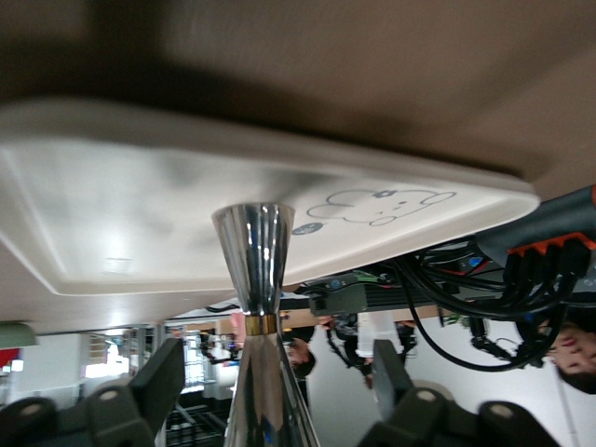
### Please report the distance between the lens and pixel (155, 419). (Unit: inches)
4.8

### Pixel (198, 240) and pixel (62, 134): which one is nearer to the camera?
pixel (62, 134)

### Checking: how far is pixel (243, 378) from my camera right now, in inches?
5.8

